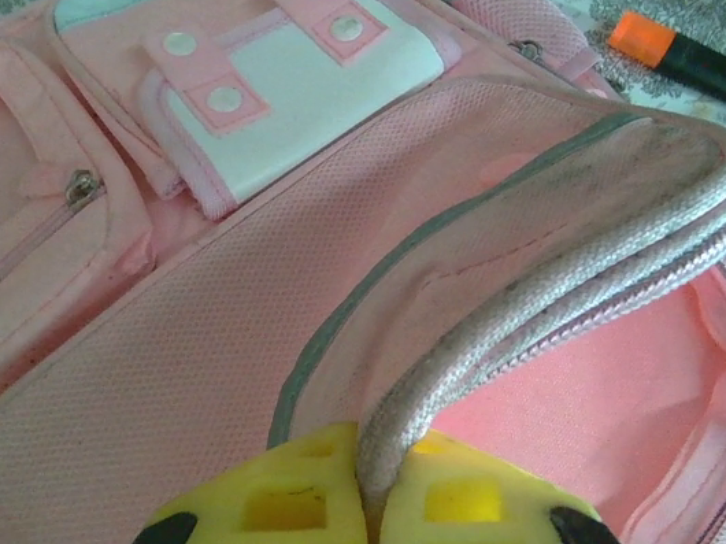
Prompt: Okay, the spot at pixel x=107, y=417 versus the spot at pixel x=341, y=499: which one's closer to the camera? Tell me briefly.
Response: the spot at pixel x=341, y=499

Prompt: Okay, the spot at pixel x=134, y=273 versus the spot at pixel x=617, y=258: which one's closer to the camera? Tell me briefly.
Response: the spot at pixel x=617, y=258

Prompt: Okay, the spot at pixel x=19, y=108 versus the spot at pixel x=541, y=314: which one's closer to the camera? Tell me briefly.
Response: the spot at pixel x=541, y=314

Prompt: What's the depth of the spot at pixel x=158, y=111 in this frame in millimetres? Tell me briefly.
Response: Close to 224 millimetres.

